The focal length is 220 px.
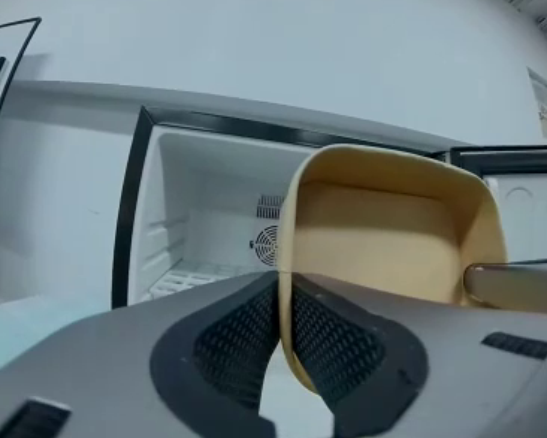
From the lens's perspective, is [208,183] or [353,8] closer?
[208,183]

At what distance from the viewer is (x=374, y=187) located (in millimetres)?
142

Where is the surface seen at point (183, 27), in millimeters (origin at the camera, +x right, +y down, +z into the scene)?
(-390, -748, 668)

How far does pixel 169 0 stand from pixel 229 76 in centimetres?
52.0

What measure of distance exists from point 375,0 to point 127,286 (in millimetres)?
1428

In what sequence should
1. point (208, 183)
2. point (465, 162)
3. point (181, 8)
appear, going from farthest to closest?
point (181, 8)
point (208, 183)
point (465, 162)

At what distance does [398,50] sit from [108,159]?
1.381 meters

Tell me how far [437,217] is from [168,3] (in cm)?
119.8

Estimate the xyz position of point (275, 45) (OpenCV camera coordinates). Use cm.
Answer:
(0.1, -67.2, 71.0)

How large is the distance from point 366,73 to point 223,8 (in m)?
0.690

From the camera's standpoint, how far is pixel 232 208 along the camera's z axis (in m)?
0.458

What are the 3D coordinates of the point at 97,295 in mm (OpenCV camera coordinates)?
(-728, 358, 847)

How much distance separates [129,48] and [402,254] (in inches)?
43.08

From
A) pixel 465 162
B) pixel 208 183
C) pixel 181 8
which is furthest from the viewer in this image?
pixel 181 8

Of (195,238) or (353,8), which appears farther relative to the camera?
(353,8)

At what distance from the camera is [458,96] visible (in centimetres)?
80.5

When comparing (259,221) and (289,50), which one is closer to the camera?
(259,221)

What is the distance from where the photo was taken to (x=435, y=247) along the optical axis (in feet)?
0.491

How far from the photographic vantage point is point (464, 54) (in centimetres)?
79.1

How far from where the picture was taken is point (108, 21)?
0.628 metres

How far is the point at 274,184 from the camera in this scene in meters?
0.461

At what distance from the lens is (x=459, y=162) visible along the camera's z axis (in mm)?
232

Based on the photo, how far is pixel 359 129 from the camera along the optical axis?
81.4 cm
